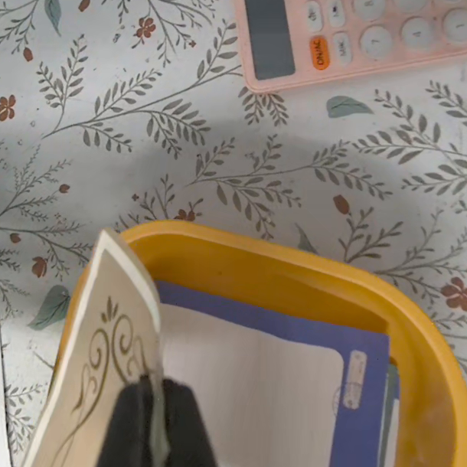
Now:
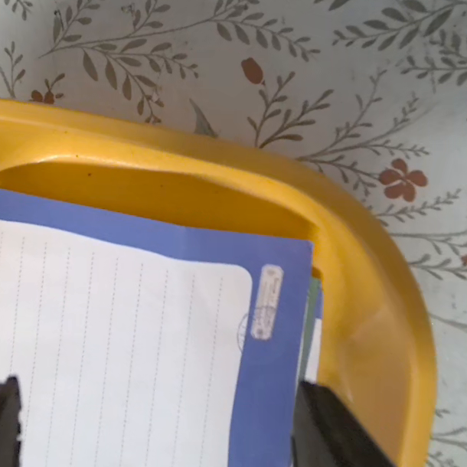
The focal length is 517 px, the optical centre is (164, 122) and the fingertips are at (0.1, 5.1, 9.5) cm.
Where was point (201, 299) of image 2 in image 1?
[304, 372]
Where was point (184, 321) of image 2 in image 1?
[292, 388]
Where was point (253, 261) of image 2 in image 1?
[343, 347]
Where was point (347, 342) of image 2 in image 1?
[419, 418]
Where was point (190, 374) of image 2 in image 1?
[296, 430]
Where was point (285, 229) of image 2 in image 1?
[367, 324]
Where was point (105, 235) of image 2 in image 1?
[233, 318]
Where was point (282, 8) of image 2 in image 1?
[363, 160]
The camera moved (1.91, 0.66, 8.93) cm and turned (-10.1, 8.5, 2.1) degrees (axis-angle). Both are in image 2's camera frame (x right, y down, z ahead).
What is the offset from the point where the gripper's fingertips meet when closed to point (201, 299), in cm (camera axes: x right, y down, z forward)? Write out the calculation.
Same point in image 1: (304, 372)
Lens distortion: small, but non-square pixels can throw off triangulation
Depth ≈ 18.1 cm
Right of the camera ≈ 1.3 cm
Down from the camera ≈ 5.8 cm
From the fingertips = (right, down, depth) − fingertips = (1.3, 5.8, 18.1) − (0.1, 5.1, 9.5) = (1.2, 0.7, 8.6) cm
Between the fingers? no
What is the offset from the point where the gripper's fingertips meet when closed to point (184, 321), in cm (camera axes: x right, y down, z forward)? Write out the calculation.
Same point in image 1: (292, 388)
Lens distortion: small, but non-square pixels can throw off triangulation
Depth ≈ 18.2 cm
Right of the camera ≈ 0.7 cm
Down from the camera ≈ 6.6 cm
From the fingertips = (right, down, depth) − fingertips = (0.7, 6.6, 18.2) − (0.1, 5.1, 9.5) = (0.6, 1.5, 8.7) cm
Between the fingers? no
